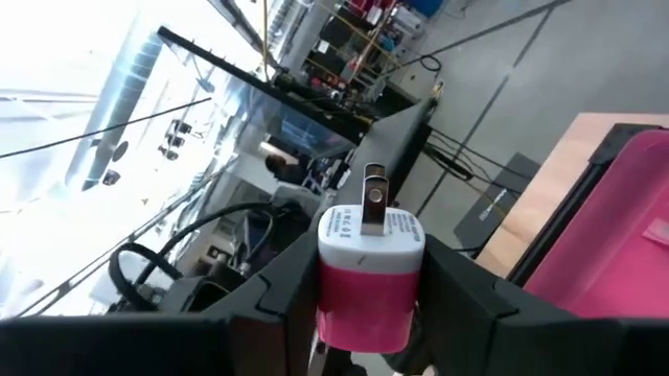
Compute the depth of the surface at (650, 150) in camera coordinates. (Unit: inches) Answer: 14.6
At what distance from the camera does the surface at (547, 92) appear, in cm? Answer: 207.4
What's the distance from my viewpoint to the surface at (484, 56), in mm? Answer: 3156
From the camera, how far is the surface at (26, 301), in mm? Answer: 3465
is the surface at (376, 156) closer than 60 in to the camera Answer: Yep
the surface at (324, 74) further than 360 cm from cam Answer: Yep
